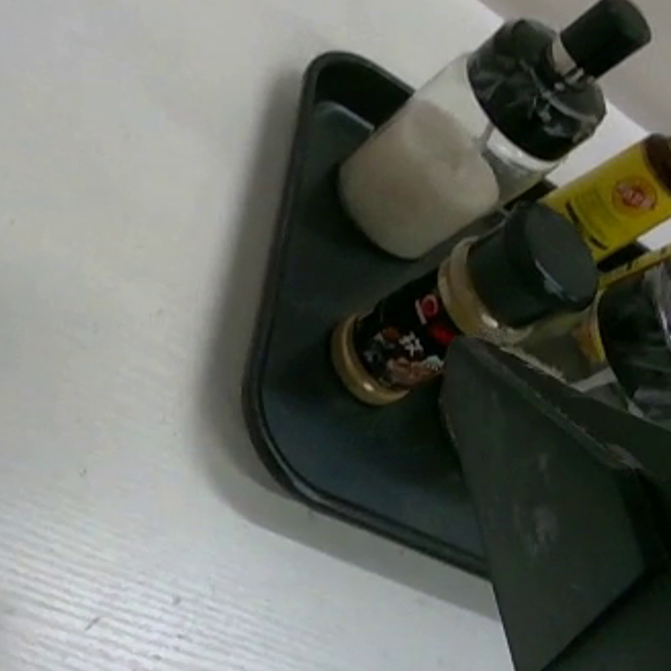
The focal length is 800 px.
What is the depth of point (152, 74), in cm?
35.8
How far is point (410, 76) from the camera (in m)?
0.47
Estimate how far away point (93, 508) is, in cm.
25.3
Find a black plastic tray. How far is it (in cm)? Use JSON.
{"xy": [379, 469], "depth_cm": 32.2}
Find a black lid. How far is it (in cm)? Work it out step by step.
Position in the image: (532, 271)
Opposite edges: (472, 283), (585, 246)
Size in pixels = sqrt((585 - 472)^2 + (283 - 246)^2) = 119 px
Physical size: about 4.2 cm
Distance = focal length * physical size / size in pixels = 800 * 4.2 / 119 = 28.2 cm
